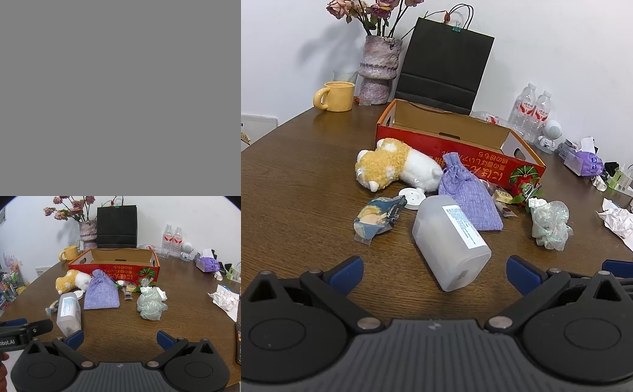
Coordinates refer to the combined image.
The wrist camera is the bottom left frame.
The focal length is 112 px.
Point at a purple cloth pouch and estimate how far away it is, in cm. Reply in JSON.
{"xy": [101, 292], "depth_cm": 30.1}
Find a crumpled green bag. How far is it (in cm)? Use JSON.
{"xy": [150, 306], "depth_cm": 23.8}
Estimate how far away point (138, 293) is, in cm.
34.1
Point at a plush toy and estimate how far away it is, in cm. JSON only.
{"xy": [72, 283], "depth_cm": 34.1}
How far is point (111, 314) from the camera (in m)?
0.281
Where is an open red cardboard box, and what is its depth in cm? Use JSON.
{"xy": [107, 271], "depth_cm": 36.8}
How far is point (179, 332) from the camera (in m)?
0.232
